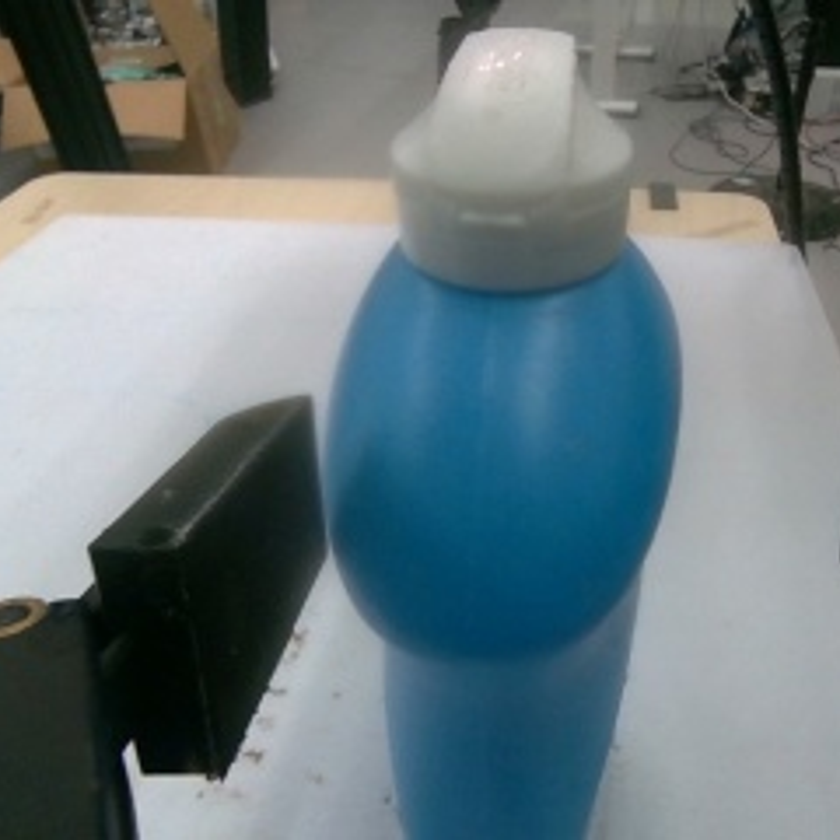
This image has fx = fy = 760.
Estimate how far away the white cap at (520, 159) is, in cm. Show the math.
True span ≈ 3.1 cm
Endpoints: (393, 159), (628, 159)
Span in pixels = 628 − 393 = 235 px
Depth = focal length × true span / span in pixels = 760 × 3.1 / 235 = 10.0 cm
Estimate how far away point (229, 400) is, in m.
0.366
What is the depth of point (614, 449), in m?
0.098
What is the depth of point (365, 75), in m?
2.970
